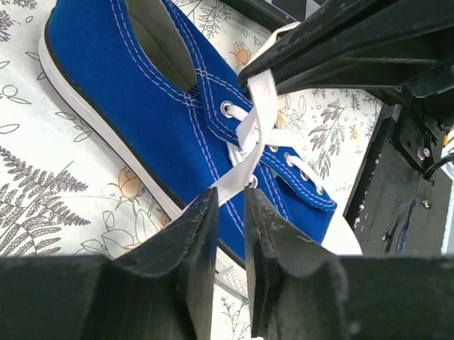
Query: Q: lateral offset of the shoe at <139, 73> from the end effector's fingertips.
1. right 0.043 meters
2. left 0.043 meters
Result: 2.
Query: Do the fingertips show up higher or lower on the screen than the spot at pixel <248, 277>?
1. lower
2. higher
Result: 2.
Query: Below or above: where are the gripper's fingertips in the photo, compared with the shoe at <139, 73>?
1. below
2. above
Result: 1.
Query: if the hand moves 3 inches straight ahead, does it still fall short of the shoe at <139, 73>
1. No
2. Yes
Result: 1.
